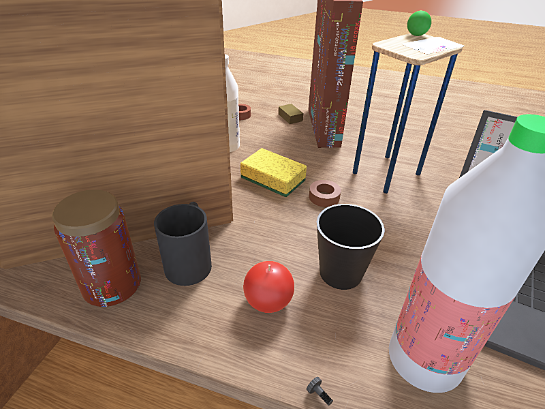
Prompt: What's the camera depth reading for the box at 332,68? Give it in centimetres. Answer in a sentence.
Response: As far as I can tell, the box at 332,68 is 75.1 centimetres from the camera.

Prompt: Given the sponge at 273,172 and the jar at 97,247, return the one farther from the camera. Answer in a sentence.
Response: Of the sponge at 273,172 and the jar at 97,247, the more distant from the viewpoint is the sponge.

Prompt: What's the depth to the mug at 186,250? Give it in centimetres. Answer in a sentence.
Response: The depth of the mug at 186,250 is 51.7 centimetres.

Prompt: What is the depth value of the point at 391,392? Give it in centimetres. Answer in a sentence.
Response: Relative to the camera, the point at 391,392 sits at a depth of 44.8 centimetres.

Prompt: Given the point at 332,193 and the point at 234,56, return the one farther from the camera. Answer in a sentence.
Response: Looking at the point at 332,193 and the point at 234,56, the one further back is the point at 234,56.

Prompt: Distance, the point at 383,244 to the box at 332,68? Give it in centimetres. Answer in a sentence.
Response: The segment joining the point at 383,244 and the box at 332,68 has a length of 34.6 centimetres.

Prompt: Depth of the point at 383,244 from the viewer? Give it in centimetres. Answer in a sentence.
Response: The camera's distance to the point at 383,244 comes out to 63.3 centimetres.

